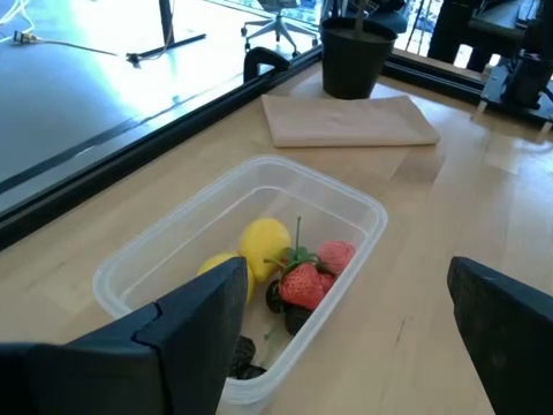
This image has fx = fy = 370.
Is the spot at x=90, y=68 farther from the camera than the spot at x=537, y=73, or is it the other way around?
The spot at x=90, y=68
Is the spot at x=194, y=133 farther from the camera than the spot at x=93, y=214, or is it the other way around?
The spot at x=194, y=133
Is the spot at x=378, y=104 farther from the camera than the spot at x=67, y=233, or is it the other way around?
The spot at x=378, y=104
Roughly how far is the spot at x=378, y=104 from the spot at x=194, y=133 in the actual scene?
Roughly 28.0 cm
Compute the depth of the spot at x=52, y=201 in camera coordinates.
Roughly 35.1 cm
